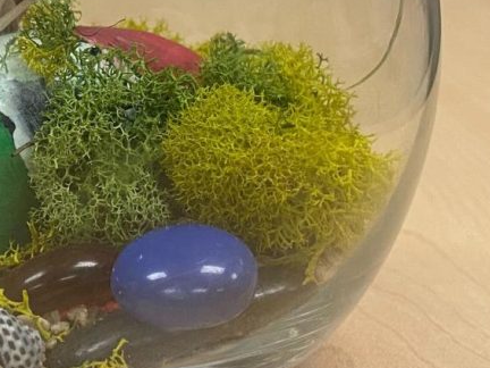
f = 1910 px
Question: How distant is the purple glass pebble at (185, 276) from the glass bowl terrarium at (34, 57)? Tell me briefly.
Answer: About 4.9 cm.

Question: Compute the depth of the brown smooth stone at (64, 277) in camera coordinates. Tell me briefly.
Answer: Close to 34.4 cm.

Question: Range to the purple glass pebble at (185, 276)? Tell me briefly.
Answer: Maybe 34.2 cm.

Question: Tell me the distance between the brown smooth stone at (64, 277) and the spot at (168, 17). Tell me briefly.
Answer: Estimated: 6.1 cm.

